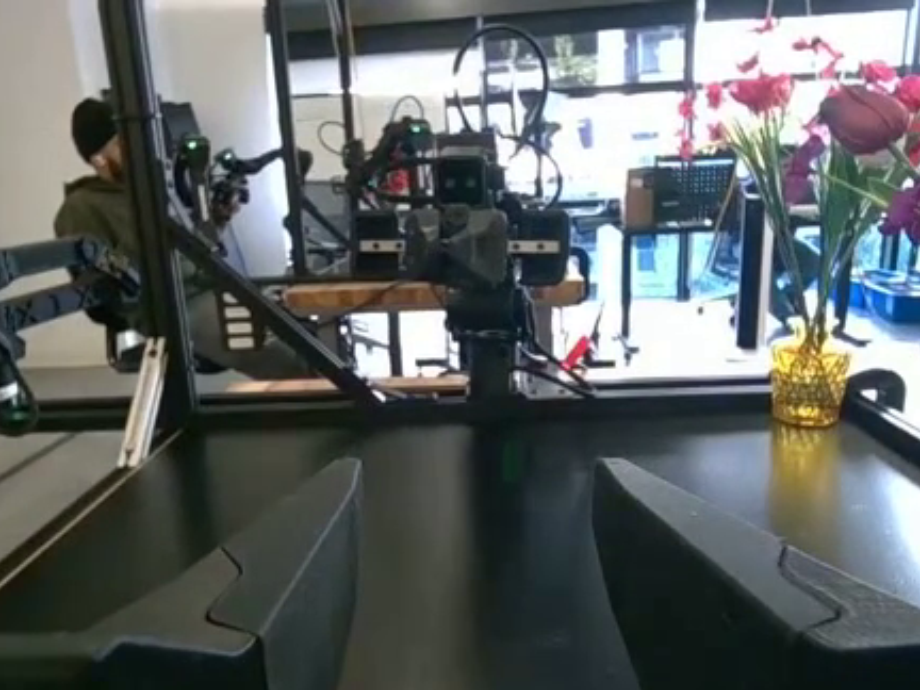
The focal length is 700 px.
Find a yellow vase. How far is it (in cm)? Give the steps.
Location: (808, 375)
Edge pixels: (810, 339), (810, 424)
Apparent size = 424 - 339 = 85 px
Actual size: about 8.3 cm
Distance = focal length * actual size / apparent size = 700 * 8.3 / 85 = 68.4 cm
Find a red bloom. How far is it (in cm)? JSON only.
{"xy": [765, 92], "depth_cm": 59.2}
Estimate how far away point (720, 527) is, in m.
0.080
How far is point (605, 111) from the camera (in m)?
4.099
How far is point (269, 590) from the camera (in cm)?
6.5
